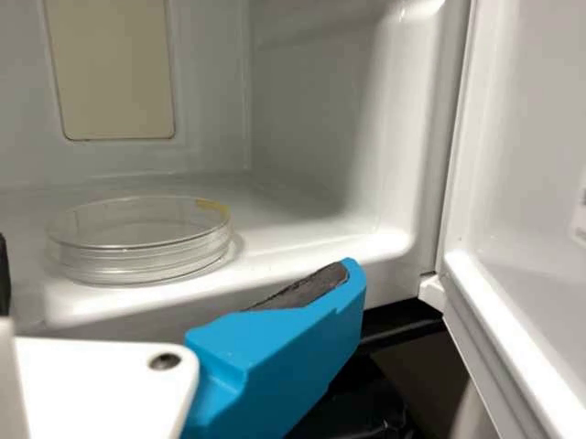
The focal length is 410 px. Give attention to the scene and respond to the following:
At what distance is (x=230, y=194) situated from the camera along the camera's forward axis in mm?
363

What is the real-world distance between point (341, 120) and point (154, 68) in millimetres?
219

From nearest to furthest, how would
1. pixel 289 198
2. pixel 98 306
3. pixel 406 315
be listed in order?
pixel 98 306
pixel 406 315
pixel 289 198

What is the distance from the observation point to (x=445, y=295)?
0.743 ft

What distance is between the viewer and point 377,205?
259 mm

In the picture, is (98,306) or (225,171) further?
(225,171)

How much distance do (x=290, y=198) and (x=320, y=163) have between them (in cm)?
4.5

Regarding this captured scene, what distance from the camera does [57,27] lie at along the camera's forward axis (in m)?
0.367

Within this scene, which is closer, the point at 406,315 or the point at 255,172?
the point at 406,315

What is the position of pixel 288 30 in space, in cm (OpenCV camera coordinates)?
(-0.3, -15.7, 34.5)

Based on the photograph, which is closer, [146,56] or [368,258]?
[368,258]

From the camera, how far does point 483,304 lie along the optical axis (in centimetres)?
17.6

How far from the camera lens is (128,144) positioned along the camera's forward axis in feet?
1.376

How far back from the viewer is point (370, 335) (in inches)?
9.01

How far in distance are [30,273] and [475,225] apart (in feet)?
0.746

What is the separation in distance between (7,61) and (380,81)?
0.328 m

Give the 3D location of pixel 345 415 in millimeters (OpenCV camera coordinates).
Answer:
(28, 103, 218)

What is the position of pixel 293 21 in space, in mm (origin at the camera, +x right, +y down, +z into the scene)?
(1, -160, 337)

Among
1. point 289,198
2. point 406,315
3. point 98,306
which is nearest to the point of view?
point 98,306

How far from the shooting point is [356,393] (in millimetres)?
228

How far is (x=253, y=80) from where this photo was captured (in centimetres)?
42.7

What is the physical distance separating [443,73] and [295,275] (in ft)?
0.412

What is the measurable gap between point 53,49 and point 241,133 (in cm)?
18.7
